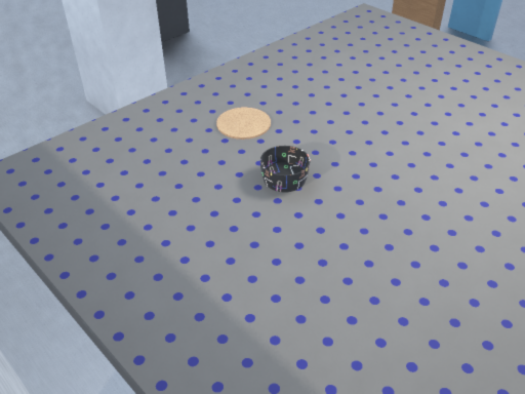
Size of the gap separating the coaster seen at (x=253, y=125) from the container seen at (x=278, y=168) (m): 0.08
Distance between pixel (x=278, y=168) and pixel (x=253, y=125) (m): 0.13
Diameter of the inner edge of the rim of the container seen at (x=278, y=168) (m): 0.07
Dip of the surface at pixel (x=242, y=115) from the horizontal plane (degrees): 0
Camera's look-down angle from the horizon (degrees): 41
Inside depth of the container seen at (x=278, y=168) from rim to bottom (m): 0.03
